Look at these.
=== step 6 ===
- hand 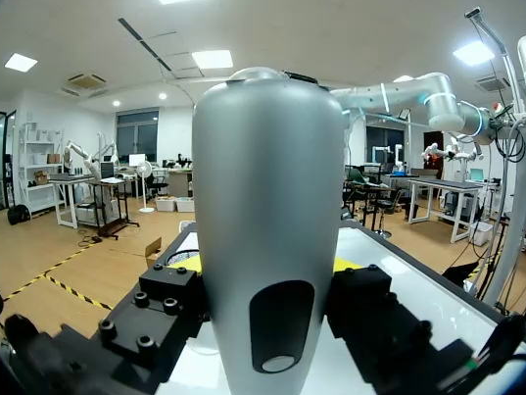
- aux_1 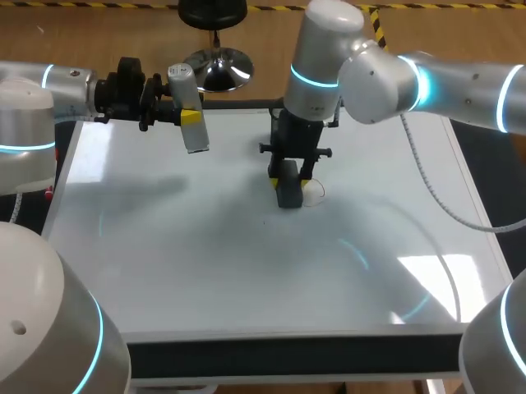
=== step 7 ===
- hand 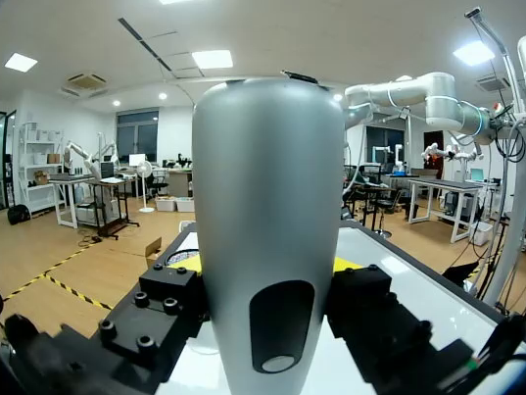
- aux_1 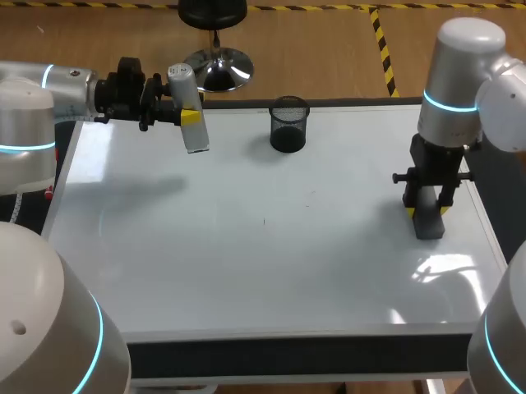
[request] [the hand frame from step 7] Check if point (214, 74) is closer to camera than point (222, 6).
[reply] no
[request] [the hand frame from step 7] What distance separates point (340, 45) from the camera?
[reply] Point (340, 45) sits 2.16 metres from the camera.
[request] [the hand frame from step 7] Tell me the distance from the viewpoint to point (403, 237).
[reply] The range from the camera to point (403, 237) is 2.33 metres.
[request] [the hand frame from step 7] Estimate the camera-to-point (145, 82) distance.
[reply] Seen from the camera, point (145, 82) lies at a depth of 3.18 metres.
